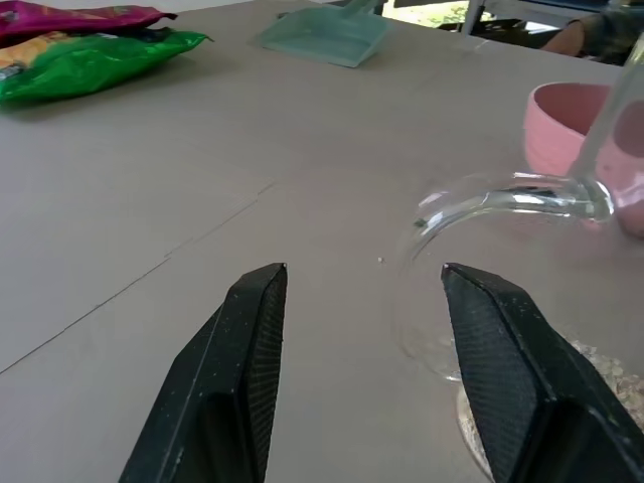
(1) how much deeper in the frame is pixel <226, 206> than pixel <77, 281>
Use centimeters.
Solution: 5.2 centimeters.
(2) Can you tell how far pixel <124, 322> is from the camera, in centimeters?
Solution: 16.3 centimeters.
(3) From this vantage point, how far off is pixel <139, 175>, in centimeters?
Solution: 24.6 centimeters.
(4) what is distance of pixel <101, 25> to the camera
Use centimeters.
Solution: 36.6 centimeters.
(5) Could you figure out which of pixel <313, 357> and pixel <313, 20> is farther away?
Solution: Pixel <313, 20>.
